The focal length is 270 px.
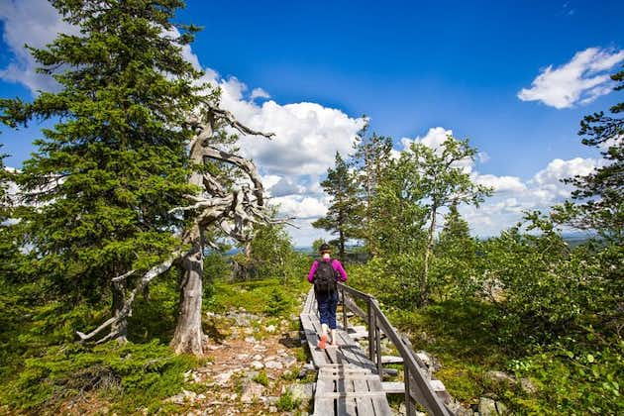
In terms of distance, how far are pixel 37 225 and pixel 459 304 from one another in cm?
1497

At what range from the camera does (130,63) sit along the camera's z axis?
707cm

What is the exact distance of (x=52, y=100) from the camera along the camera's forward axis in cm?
618

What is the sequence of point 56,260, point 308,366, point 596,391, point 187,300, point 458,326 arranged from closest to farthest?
point 596,391
point 56,260
point 308,366
point 187,300
point 458,326

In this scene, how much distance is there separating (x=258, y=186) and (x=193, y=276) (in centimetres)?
370

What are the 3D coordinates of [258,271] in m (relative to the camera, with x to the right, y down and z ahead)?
(-6.59, 7.80, 33.34)

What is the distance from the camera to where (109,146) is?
697 centimetres

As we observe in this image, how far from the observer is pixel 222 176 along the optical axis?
11617 millimetres

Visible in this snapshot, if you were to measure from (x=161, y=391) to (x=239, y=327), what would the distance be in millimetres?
5234

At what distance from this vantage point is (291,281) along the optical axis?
23.3 meters

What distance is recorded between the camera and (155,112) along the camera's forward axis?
7891 millimetres

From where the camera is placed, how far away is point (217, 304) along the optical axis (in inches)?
510

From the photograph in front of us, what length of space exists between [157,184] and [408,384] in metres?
6.35

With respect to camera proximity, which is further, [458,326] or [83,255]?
[458,326]

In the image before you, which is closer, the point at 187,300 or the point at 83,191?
the point at 83,191

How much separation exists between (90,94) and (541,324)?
44.6 ft

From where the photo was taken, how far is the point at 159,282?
25.5 feet

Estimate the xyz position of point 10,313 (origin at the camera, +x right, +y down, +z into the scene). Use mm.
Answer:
(-7360, 2574, 6664)

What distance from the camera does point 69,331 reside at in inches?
224

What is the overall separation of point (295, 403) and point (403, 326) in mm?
6906

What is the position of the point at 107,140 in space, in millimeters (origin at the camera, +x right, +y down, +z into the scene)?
(-5255, -1743, 7016)

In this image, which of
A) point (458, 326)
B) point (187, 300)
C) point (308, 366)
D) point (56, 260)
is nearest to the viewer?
point (56, 260)

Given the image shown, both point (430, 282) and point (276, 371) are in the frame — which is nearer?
point (276, 371)
